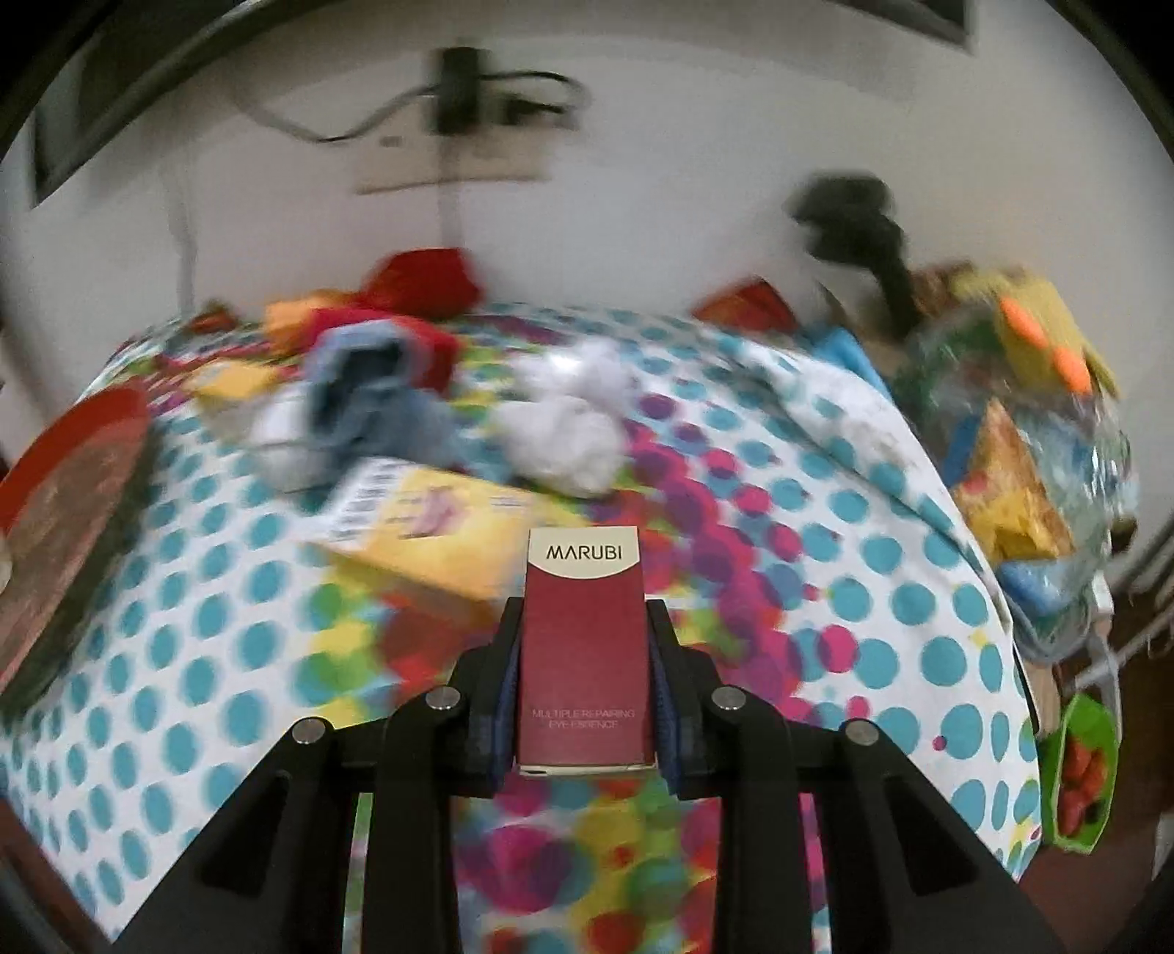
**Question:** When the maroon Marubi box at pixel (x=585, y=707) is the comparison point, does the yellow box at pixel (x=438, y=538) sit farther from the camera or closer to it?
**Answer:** farther

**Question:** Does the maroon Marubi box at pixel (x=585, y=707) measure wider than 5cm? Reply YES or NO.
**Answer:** NO

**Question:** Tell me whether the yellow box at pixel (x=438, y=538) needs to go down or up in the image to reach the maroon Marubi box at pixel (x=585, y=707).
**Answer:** down

